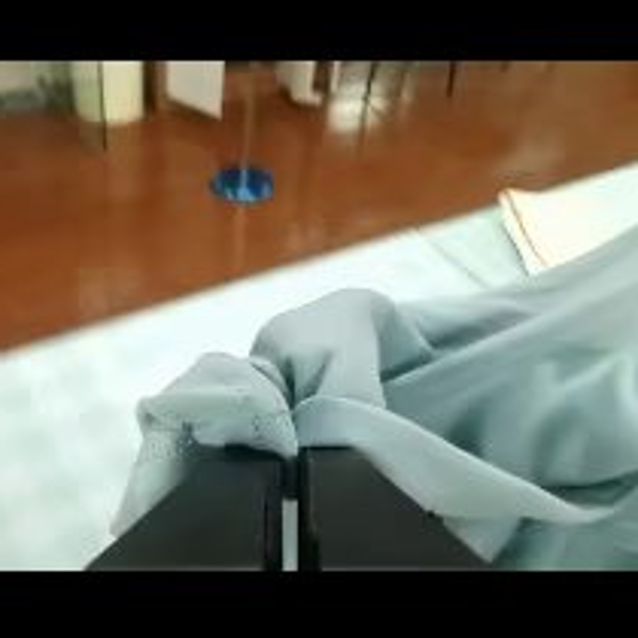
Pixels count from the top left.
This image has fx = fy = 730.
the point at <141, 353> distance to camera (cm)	93
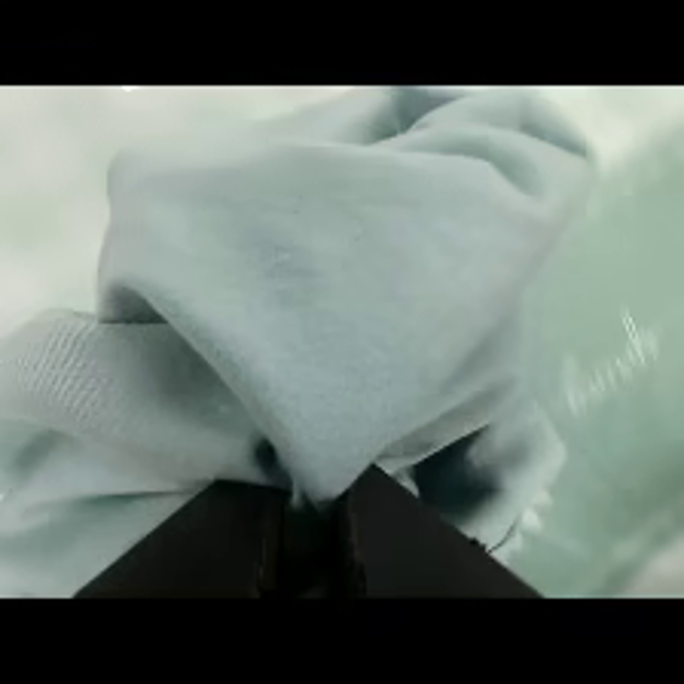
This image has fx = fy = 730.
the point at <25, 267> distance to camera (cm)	51
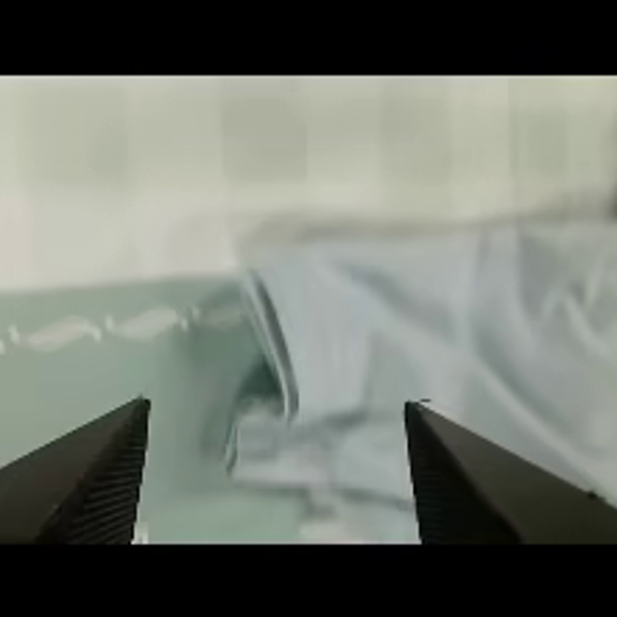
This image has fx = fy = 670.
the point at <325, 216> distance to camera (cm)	30
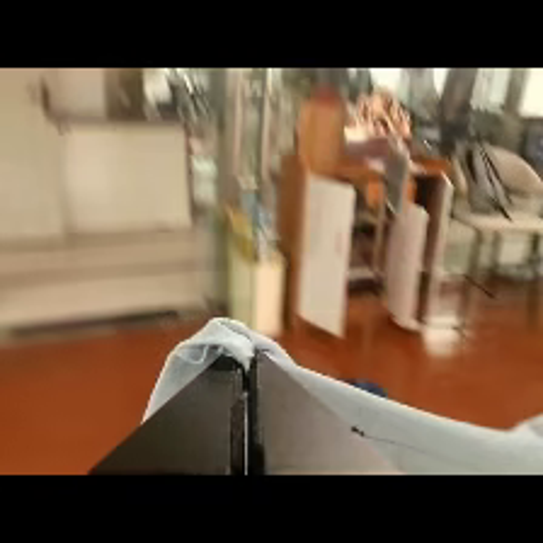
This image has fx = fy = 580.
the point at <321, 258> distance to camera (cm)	248
